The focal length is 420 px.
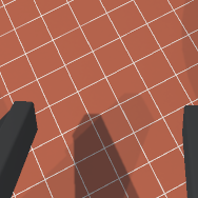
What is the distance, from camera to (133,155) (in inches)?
4.61

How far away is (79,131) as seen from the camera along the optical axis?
12.1 centimetres

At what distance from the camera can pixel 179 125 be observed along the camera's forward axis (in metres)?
0.12

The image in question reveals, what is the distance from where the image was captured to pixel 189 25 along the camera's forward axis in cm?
12.2

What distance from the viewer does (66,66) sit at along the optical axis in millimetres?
127

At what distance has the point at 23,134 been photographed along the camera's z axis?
0.09 metres

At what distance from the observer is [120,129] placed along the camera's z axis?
0.12 metres

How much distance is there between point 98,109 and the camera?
0.12 m
